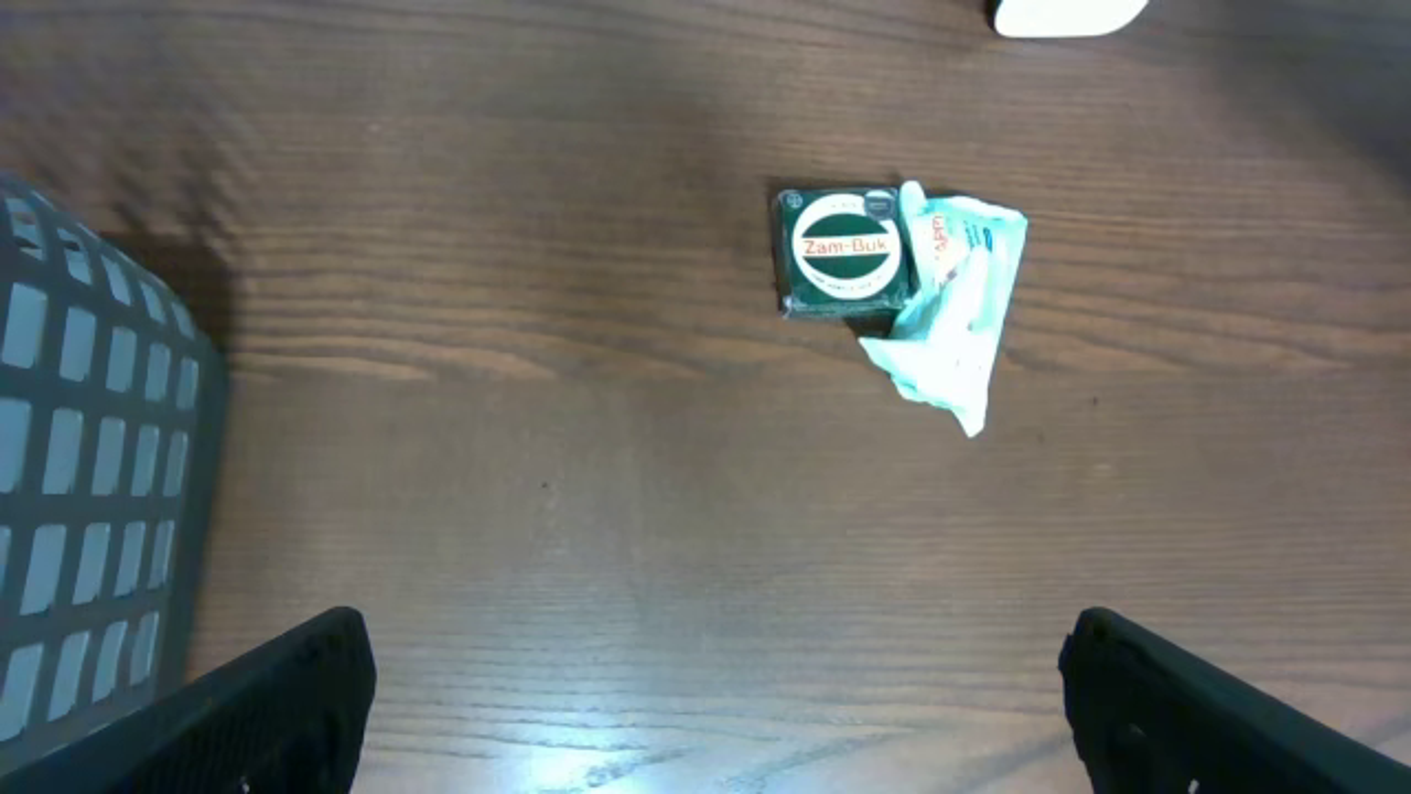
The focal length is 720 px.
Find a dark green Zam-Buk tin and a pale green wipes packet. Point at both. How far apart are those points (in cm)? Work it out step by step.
Dark green Zam-Buk tin: at (845, 263), depth ≈ 36.1 cm
Pale green wipes packet: at (938, 353), depth ≈ 34.6 cm
Offset across the image ≈ 6.3 cm
Depth offset = 36.1 − 34.6 = 1.5 cm
Straight-line distance = √(offset across the image² + depth offset²) = √(6.3² + 1.5²) = 6.5 cm
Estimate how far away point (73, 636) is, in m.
0.238
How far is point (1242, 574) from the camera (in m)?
0.381
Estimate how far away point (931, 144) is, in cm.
40.4
